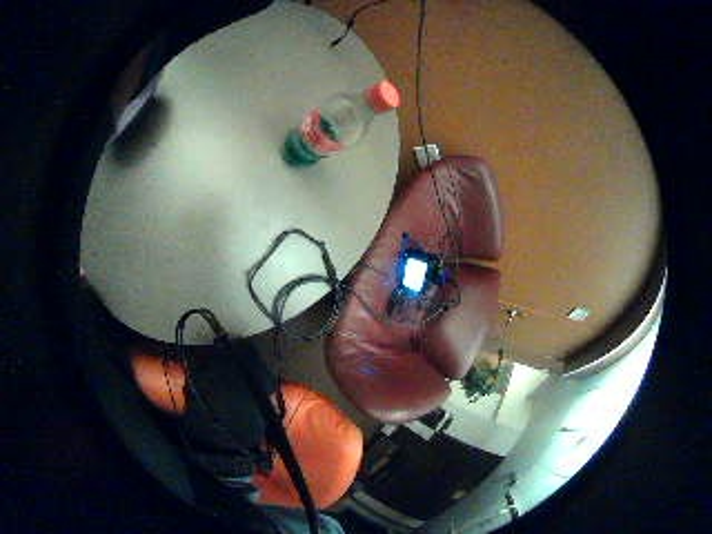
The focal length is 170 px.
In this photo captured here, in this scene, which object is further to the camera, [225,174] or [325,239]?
[325,239]

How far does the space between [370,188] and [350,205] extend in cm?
8.4

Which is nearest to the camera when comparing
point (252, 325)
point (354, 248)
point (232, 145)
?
point (232, 145)

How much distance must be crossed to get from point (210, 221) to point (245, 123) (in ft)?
0.60

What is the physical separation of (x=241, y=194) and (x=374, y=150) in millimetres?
350

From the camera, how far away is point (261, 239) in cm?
27.1

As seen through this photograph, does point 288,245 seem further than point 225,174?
Yes

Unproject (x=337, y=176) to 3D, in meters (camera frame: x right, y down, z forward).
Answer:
(-0.054, -0.179, 0.349)

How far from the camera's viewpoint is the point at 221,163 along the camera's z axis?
19.8 cm

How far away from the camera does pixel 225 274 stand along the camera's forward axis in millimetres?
236

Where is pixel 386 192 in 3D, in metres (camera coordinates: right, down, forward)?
(0.071, -0.186, 0.461)

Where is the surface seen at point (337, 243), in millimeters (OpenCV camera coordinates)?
(-55, -31, 380)

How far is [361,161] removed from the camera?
1.266 ft

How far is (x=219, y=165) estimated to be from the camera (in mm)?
196

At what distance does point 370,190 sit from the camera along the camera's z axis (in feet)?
1.38

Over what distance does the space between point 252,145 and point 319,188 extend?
15.5cm

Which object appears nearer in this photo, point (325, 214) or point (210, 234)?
point (210, 234)

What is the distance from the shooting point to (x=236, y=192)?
228 millimetres

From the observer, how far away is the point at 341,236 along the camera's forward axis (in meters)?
0.39

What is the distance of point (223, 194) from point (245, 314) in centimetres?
21.8

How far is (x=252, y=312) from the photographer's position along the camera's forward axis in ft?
0.90

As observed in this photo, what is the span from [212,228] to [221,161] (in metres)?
0.11

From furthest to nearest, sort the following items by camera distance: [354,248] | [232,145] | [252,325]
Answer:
[354,248] → [252,325] → [232,145]
